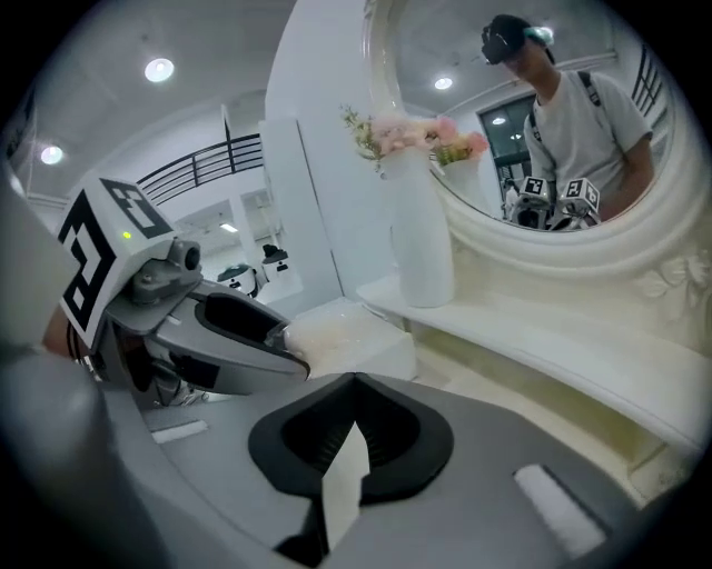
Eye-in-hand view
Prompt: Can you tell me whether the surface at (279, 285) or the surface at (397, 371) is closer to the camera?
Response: The closer one is the surface at (397, 371).

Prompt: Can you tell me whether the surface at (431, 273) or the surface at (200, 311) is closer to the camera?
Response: The closer one is the surface at (200, 311).

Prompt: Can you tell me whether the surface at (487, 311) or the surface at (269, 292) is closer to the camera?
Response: The closer one is the surface at (487, 311).

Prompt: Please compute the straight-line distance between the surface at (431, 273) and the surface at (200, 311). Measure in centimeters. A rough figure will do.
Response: 26 centimeters

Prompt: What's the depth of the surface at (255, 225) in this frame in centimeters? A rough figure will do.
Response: Approximately 337 centimeters.

